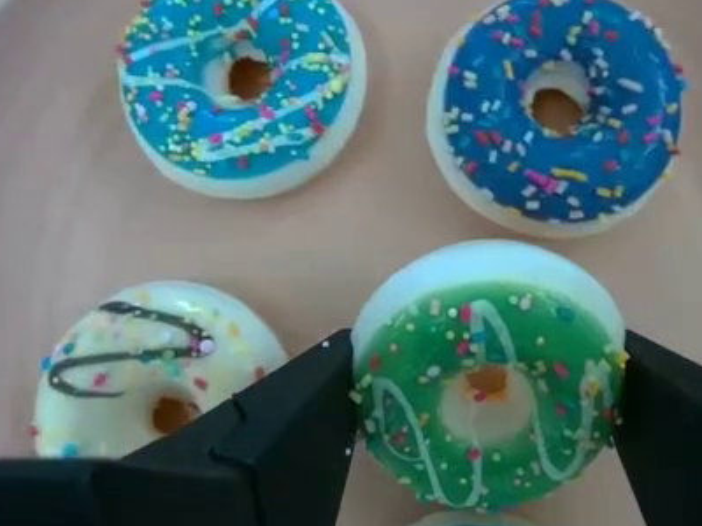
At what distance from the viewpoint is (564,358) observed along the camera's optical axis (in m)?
0.08

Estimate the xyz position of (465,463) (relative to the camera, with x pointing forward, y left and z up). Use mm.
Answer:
(86, -18, -31)

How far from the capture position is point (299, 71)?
10.2 centimetres

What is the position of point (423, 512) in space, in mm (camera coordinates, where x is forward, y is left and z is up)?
(102, -13, -45)

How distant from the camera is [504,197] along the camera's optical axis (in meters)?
0.10

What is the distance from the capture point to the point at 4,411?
115mm

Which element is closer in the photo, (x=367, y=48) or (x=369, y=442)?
(x=369, y=442)

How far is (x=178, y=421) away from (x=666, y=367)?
8.1cm

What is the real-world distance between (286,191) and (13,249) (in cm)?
5.2

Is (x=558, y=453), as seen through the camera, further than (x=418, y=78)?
No

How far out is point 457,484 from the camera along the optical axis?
86 mm

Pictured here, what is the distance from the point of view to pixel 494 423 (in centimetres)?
8.6

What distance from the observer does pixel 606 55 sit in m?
0.09

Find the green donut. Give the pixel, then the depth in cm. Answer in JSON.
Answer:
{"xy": [487, 377], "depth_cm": 8.5}

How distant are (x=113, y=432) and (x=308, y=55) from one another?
71 millimetres

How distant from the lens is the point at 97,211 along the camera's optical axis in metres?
0.12

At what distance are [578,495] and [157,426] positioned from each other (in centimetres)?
7.6
